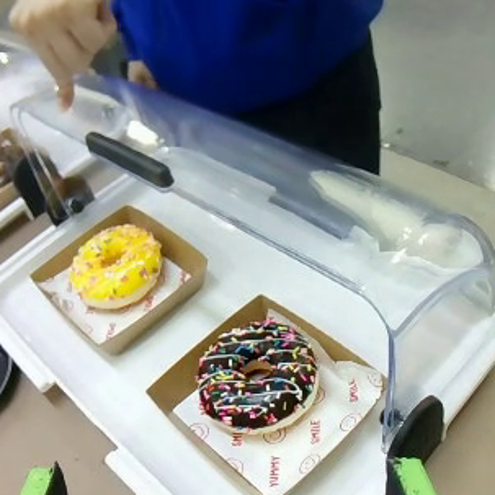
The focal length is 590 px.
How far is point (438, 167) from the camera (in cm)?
206.6
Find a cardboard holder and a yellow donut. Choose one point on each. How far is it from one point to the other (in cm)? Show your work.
Cardboard holder: at (177, 249), depth ~ 56.4 cm
Yellow donut: at (116, 268), depth ~ 54.7 cm
Offset in the image plane ~ 5.9 cm
Depth offset = 56.4 - 54.7 = 1.7 cm
Total distance = sqrt(offset in the image plane**2 + depth offset**2) = sqrt(5.9**2 + 1.7**2) = 6.1 cm
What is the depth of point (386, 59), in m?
2.667
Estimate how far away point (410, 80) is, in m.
2.495
